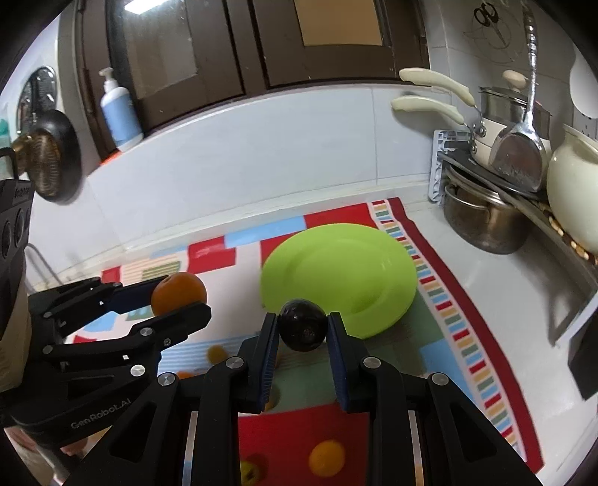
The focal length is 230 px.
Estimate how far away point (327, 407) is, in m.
0.20
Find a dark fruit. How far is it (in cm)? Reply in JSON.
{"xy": [302, 324], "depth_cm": 10.7}
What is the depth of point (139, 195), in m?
0.36
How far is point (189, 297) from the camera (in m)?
0.13
